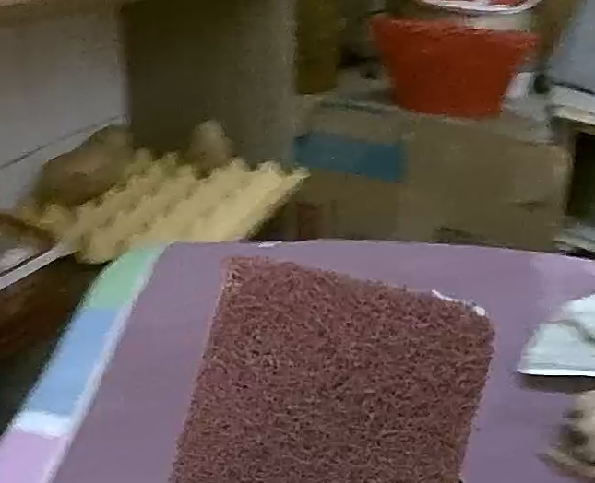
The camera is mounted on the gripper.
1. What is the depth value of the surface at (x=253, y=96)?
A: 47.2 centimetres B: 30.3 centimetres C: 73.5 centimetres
C
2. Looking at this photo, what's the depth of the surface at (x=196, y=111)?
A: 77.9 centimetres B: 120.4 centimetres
A
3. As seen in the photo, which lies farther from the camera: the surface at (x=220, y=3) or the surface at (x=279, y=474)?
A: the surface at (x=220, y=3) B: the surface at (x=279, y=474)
A
